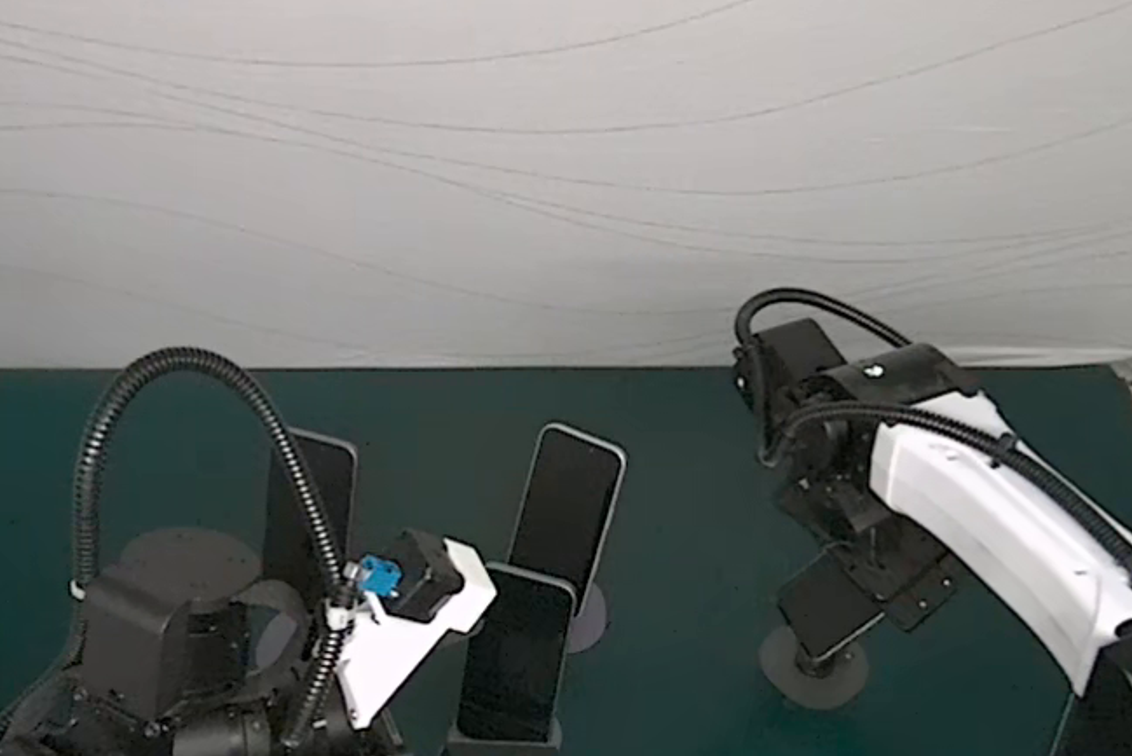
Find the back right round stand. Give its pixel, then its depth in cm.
(829, 681), 103.1 cm
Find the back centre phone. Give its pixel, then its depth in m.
(574, 484), 0.972 m
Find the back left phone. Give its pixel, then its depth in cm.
(309, 505), 55.1 cm
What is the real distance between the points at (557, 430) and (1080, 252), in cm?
56.9
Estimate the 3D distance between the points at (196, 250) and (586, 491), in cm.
45.0
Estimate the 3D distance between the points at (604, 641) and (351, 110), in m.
0.484
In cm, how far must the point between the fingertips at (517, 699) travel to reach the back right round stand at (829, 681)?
44.5
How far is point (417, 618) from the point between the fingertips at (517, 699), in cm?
12.0
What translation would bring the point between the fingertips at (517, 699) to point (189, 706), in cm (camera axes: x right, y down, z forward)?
-13.9, -1.8, -12.9
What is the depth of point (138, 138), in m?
1.067
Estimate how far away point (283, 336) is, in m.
1.239
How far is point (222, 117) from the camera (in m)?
1.048
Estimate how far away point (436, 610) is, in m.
0.569
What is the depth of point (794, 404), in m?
0.727
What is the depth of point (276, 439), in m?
0.547
